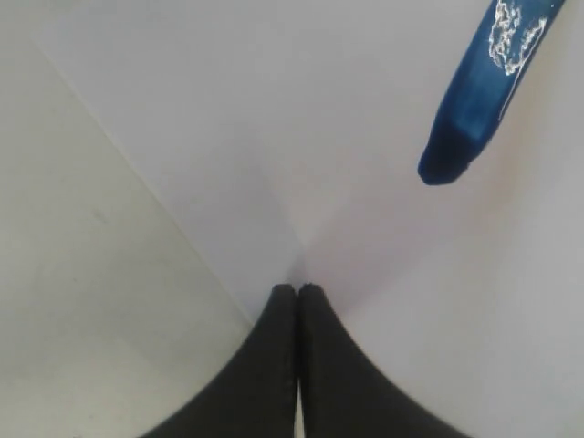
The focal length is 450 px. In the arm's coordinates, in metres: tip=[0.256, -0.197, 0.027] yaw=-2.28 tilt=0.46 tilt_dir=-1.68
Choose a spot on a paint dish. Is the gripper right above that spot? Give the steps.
Paint dish: at (512, 31)
Going straight down, the gripper lands at: (283, 306)
Gap right in the image ≈ 0.080 m
Gap up in the image ≈ 0.083 m
Image right, in the arm's axes = (cos(yaw), sin(yaw)) = (cos(-2.28), sin(-2.28)) = (-0.651, -0.759)
Image up, in the arm's axes = (-sin(yaw), cos(yaw)) = (0.759, -0.651)
Move = gap right × image right + gap up × image up = 0.080 × (-0.651, -0.759) + 0.083 × (0.759, -0.651) = (0.011, -0.115) m
New position = tip + move = (0.256, -0.197) + (0.011, -0.115) = (0.267, -0.312) m
Length of the move = √(0.011² + (-0.115)²) = 0.116 m
Lined up (within 0.02 m)? 0.116 ≥ 0.02, so no
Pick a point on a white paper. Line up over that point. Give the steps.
White paper: at (272, 119)
Going straight down, the gripper lands at: (283, 306)
Gap right in the image ≈ -0.002 m
Gap up in the image ≈ 0.053 m
Image right, in the arm's axes = (cos(yaw), sin(yaw)) = (cos(-2.28), sin(-2.28)) = (-0.651, -0.759)
Image up, in the arm's axes = (-sin(yaw), cos(yaw)) = (0.759, -0.651)
Move = gap right × image right + gap up × image up = -0.002 × (-0.651, -0.759) + 0.053 × (0.759, -0.651) = (0.042, -0.033) m
New position = tip + move = (0.256, -0.197) + (0.042, -0.033) = (0.298, -0.230) m
Length of the move = √(0.042² + (-0.033)²) = 0.053 m
Already lined up (within 0.02 m)? 0.053 ≥ 0.02, so no
